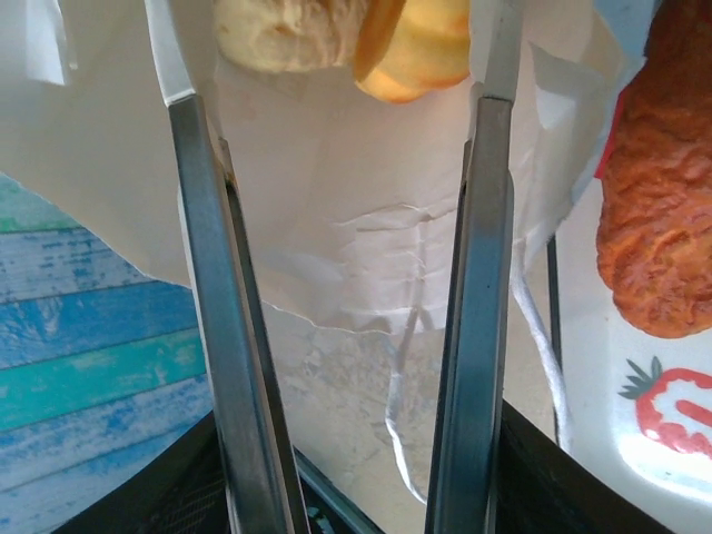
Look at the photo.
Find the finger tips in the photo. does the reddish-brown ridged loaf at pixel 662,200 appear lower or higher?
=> In the photo, the reddish-brown ridged loaf at pixel 662,200 appears higher than the finger tips.
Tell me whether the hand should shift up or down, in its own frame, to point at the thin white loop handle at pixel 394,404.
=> In the gripper's own frame, pointing straight at the thin white loop handle at pixel 394,404 requires the gripper to move down.
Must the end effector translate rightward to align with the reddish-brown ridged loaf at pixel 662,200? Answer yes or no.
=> Yes
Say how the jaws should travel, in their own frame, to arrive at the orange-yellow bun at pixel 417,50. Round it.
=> Looks like 0.02 m right, 0.07 m up and 0.13 m forward.
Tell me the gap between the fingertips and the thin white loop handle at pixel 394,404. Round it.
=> That's about 0.27 m.
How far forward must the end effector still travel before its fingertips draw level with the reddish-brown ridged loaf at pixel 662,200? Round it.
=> Roughly 0.08 m ahead of the tips.
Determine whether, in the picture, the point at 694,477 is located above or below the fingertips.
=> The point at 694,477 appears below the fingertips in the picture.
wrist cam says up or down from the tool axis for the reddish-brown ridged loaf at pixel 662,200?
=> Shift up.
